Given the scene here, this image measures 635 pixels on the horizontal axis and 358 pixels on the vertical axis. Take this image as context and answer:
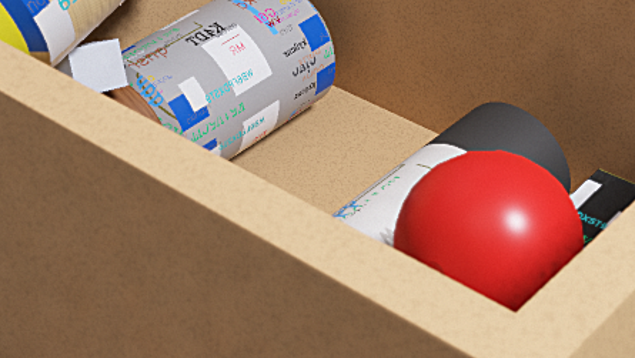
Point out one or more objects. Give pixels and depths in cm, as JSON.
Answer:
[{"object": "block", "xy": [96, 66], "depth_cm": 55.4}, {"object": "jar", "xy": [231, 67], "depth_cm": 60.2}]

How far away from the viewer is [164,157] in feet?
0.929

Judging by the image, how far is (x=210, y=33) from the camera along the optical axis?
608 mm

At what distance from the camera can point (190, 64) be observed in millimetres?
593

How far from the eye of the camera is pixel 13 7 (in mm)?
488

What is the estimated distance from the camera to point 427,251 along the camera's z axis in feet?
1.370

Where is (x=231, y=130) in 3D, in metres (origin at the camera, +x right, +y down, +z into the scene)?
(-0.039, -0.022, 0.604)

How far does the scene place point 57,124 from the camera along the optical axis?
11.66 inches

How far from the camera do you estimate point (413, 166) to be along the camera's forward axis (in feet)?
1.763

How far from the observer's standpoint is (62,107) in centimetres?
30.0

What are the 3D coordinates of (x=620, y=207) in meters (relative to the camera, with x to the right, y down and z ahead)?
(0.117, 0.011, 0.500)

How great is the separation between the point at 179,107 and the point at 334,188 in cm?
8.8
